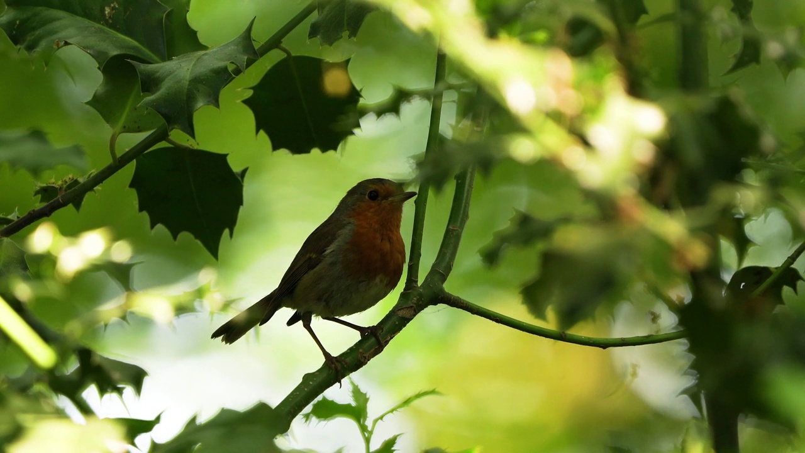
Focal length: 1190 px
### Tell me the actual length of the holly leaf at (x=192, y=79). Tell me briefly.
around 6.8 centimeters

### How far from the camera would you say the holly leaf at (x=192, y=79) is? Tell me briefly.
Roughly 64.9 centimeters from the viewpoint.

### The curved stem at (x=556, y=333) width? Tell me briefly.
About 0.5 centimeters across.

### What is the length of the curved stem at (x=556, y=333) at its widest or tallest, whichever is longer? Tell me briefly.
Estimated 13.4 centimeters.

